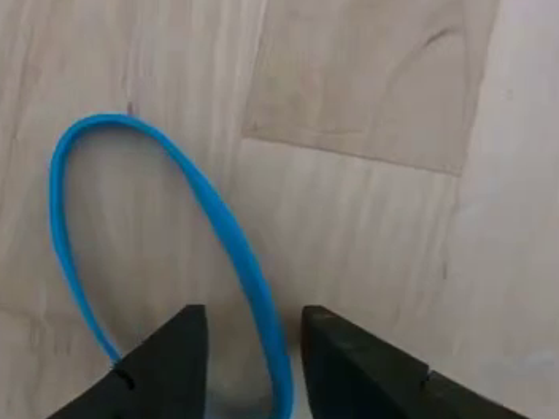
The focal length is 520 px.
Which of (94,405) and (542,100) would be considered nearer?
(94,405)

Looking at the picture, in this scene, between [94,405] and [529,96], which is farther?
[529,96]

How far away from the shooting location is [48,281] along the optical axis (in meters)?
0.084

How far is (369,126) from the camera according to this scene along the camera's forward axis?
0.324 ft

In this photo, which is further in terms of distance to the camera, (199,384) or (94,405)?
(199,384)

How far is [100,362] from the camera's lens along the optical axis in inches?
3.44

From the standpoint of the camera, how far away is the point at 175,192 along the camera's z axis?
92 millimetres

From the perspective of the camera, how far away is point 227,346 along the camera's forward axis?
9.7 cm

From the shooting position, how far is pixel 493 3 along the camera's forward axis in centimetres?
10.2

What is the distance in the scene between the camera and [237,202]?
95mm

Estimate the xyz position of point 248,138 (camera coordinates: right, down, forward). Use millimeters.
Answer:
(-6, -13, 95)

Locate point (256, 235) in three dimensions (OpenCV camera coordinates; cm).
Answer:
(-0.5, 0.5, 9.6)

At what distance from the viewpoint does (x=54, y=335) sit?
0.084 metres

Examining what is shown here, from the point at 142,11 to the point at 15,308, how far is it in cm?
5.7
